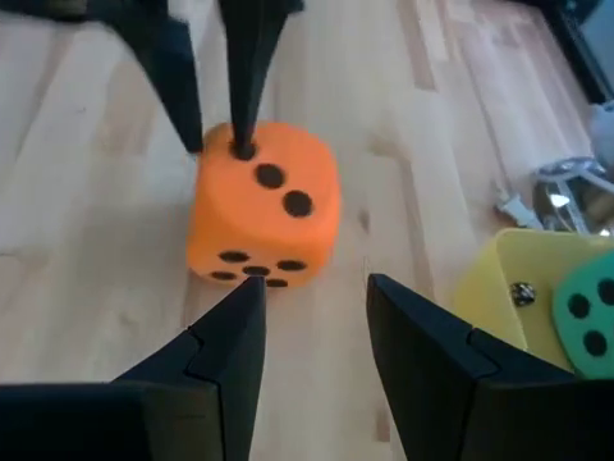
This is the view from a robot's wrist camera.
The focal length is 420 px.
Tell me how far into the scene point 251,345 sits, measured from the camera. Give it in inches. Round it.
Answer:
The camera is 3 in from point 251,345.
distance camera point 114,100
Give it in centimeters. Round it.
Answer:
The camera is 33 cm from point 114,100.
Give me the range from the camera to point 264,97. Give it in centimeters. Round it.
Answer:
I'd estimate 37 cm.
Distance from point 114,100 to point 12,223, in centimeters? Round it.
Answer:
It's about 13 cm.
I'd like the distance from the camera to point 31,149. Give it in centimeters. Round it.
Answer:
The depth is 29 cm.
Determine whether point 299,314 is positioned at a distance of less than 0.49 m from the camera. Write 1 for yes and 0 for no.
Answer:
1
